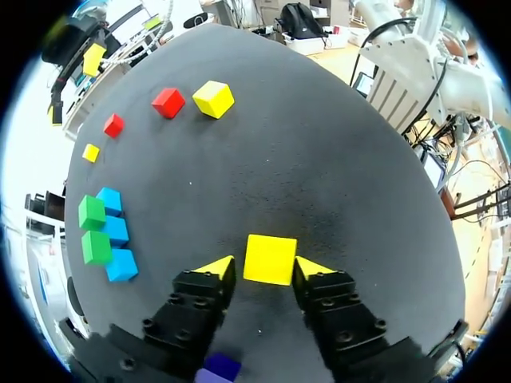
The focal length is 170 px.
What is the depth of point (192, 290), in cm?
7.0
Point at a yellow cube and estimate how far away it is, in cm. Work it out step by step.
Position in the image: (271, 258)
Edge pixels: (245, 256), (293, 262)
Apparent size = sqrt((293 - 245)^2 + (262 - 256)^2) = 48 px
Real size ≈ 2.8 cm
Distance from the camera = focal length * real size / apparent size = 170 * 2.8 / 48 = 9.9 cm
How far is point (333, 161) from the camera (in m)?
0.140
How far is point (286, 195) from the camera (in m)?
0.139
